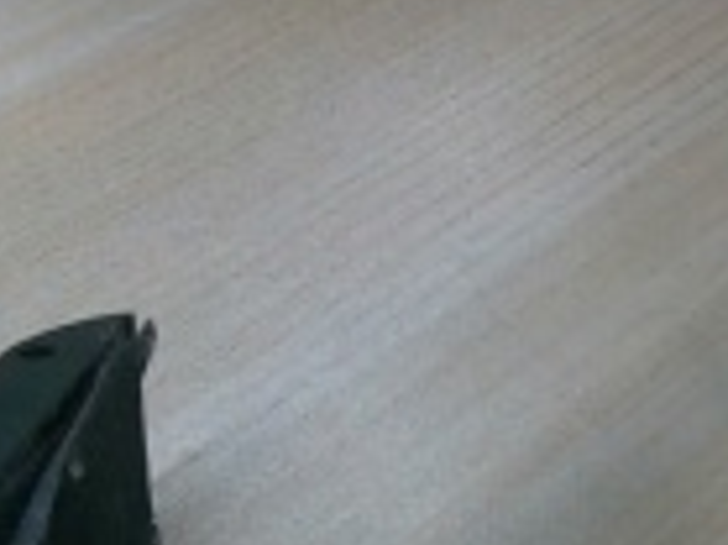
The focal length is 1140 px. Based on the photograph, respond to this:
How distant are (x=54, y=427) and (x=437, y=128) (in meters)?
0.075

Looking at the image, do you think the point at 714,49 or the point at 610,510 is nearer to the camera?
the point at 610,510

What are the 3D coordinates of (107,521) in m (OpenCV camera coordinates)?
(-0.018, 0.018, 0.083)

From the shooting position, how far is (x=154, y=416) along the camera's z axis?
119 mm

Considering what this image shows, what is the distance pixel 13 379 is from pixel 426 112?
73 millimetres

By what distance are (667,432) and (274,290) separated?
0.150ft

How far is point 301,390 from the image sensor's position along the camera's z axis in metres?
0.122

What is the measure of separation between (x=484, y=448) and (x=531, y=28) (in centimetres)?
5.9

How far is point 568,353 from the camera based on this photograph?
126 mm

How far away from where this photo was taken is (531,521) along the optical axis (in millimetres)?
116

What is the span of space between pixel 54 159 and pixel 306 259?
3.2cm

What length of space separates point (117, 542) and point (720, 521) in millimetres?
65

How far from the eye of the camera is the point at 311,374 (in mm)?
123

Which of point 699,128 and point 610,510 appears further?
point 699,128

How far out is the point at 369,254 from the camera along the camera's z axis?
13.0 centimetres

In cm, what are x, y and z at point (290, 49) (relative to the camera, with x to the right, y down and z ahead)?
(-0.9, -2.8, 14.4)

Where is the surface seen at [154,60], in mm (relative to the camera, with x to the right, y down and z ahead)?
(-26, -26, 142)

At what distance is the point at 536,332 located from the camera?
0.416ft

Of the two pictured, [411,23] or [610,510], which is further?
[411,23]

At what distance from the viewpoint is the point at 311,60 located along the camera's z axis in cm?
14.4

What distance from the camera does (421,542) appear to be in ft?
0.374
